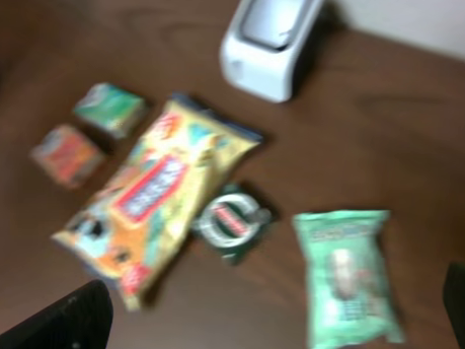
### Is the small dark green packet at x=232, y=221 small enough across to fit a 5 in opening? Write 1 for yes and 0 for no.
1

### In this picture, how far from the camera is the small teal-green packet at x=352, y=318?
Around 27.7 cm.

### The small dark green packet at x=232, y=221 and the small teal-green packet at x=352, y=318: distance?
Estimated: 14.2 cm.

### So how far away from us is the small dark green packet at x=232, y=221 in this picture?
Its depth is about 33.4 cm.

